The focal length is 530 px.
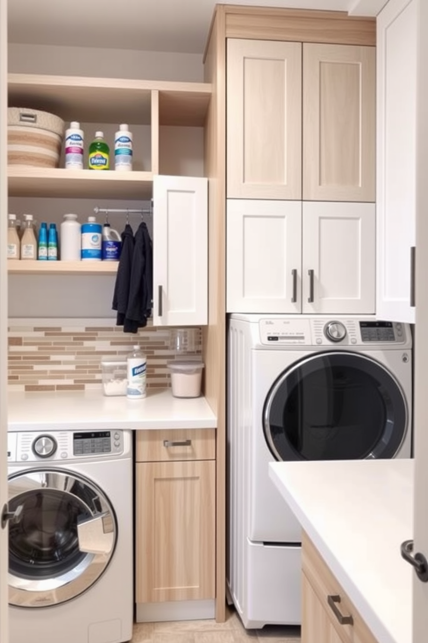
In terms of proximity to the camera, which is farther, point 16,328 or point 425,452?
point 16,328

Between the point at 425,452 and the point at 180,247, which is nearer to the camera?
the point at 425,452

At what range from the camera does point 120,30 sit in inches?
96.3

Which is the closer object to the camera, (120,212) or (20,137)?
(20,137)

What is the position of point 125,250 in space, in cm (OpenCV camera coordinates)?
(-40, -32, 240)

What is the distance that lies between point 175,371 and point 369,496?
4.68 ft

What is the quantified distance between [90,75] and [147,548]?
2.24 meters

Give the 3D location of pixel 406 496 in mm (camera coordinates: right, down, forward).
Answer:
(453, 412, 1252)

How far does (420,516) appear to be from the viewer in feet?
2.12

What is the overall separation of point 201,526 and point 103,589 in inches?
17.5

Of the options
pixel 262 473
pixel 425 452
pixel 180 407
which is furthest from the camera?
pixel 180 407

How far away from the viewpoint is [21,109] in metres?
2.28

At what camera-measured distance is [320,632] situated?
3.83 ft

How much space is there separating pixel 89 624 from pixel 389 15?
257cm

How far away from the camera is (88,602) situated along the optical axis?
205 centimetres

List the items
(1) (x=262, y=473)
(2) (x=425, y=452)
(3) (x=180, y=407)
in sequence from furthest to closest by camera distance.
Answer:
1. (3) (x=180, y=407)
2. (1) (x=262, y=473)
3. (2) (x=425, y=452)

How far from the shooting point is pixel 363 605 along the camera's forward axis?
0.83 meters

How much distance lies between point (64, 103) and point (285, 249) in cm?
125

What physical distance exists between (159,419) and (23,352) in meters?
0.95

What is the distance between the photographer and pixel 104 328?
2709 millimetres

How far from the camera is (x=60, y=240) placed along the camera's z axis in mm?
2541

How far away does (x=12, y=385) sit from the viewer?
2.65m

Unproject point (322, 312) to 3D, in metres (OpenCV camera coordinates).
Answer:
(0.45, -0.04, 2.20)
